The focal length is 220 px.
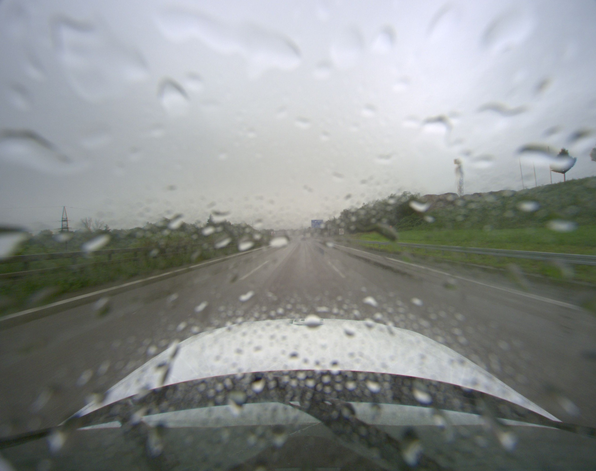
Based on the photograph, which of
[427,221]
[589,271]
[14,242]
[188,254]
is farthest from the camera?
[427,221]

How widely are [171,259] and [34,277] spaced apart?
6.03 metres

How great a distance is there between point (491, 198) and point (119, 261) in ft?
189

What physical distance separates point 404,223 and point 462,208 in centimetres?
1308

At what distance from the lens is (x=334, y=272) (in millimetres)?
59256

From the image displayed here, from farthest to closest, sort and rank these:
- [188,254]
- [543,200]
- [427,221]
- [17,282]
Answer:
1. [427,221]
2. [543,200]
3. [188,254]
4. [17,282]

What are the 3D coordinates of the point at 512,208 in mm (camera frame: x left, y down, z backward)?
(-32435, -3907, -34429)

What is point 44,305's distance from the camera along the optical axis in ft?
16.8

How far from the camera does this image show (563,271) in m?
7.85

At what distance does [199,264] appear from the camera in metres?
12.9

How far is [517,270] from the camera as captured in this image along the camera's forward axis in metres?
8.81

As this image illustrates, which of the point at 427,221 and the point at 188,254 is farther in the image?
the point at 427,221

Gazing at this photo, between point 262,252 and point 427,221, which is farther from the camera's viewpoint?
point 262,252

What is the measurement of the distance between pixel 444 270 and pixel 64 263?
13.6 meters

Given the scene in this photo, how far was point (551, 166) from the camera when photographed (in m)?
37.2

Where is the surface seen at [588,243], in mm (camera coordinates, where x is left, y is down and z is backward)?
(-14107, 451, -10978)

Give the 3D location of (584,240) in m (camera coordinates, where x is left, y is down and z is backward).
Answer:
(-14.11, 0.33, -11.15)

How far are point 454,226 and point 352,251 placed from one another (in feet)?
80.0

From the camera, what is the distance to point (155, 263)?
10.6 meters

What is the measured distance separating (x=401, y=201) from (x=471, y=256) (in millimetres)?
54628

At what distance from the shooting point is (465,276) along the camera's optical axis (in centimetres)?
762

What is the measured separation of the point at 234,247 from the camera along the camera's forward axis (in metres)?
23.0
